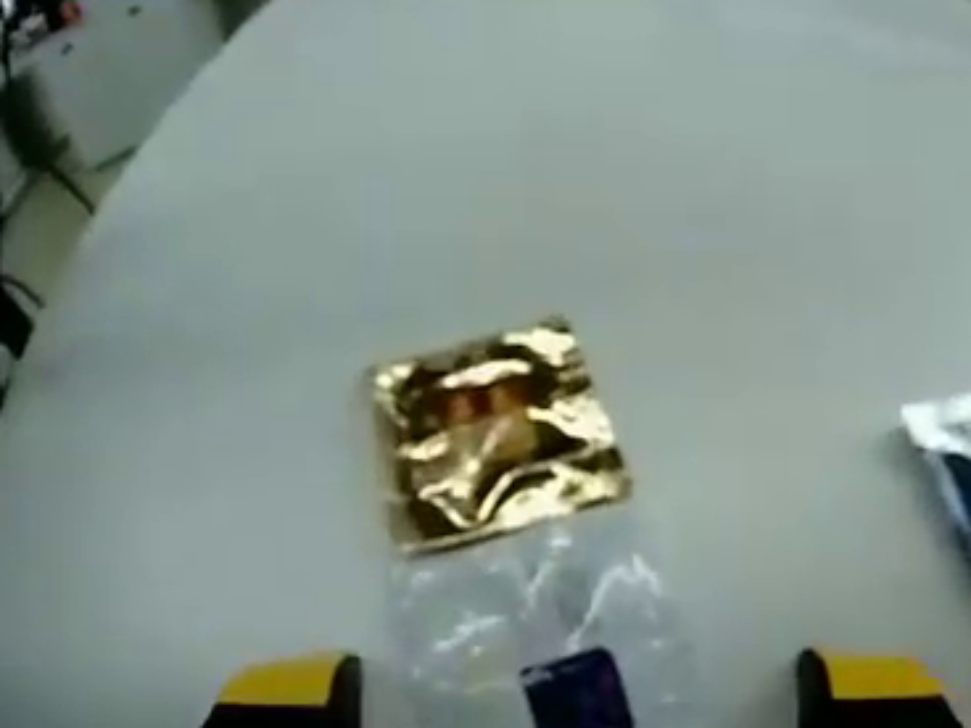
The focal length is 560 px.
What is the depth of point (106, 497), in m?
0.142
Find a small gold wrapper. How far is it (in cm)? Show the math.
Location: (492, 423)
Endpoints: (387, 465), (600, 406)
Size in the image = sqrt((600 - 387)**2 + (465 - 406)**2) = 221 px
Physical size ~ 6.2 cm
Depth = focal length * physical size / size in the image = 560 * 6.2 / 221 = 15.7 cm
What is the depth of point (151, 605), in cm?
12.4
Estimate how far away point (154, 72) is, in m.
1.514
